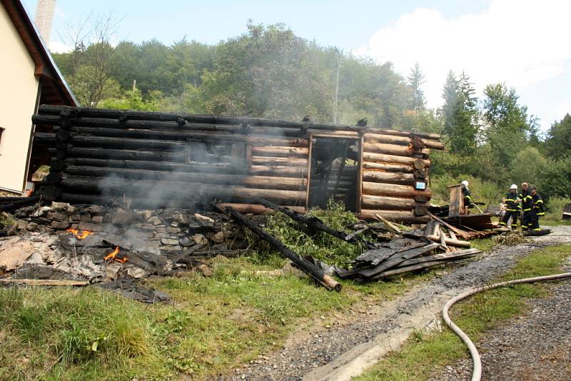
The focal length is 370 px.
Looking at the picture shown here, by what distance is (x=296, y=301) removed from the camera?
19.1ft

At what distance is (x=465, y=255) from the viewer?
317 inches

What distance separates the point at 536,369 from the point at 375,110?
166ft

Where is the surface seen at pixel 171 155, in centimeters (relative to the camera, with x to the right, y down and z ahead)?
(-315, -98, 1022)

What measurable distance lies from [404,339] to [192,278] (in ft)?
12.4

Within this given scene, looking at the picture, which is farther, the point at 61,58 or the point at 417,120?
the point at 417,120

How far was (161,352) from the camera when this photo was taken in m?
4.25

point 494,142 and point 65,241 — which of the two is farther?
point 494,142

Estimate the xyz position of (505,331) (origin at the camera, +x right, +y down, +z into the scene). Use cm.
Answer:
(262, 168, 440)

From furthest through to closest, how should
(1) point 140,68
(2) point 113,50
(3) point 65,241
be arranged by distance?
(1) point 140,68 → (2) point 113,50 → (3) point 65,241

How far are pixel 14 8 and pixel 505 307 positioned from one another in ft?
56.5

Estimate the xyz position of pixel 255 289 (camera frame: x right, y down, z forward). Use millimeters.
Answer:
(-500, 1669, 6238)

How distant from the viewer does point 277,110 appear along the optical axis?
26.2 metres

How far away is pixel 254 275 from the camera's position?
689 centimetres

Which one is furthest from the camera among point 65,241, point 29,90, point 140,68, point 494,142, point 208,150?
point 140,68

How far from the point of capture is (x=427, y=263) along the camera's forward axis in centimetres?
752

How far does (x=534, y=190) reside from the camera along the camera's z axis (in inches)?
511

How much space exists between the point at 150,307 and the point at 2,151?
12.0 meters

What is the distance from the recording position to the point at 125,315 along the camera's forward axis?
432 centimetres

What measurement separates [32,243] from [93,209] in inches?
71.0

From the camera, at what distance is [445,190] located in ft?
97.2

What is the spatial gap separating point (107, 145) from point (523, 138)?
148ft

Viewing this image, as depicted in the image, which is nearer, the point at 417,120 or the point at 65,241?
the point at 65,241
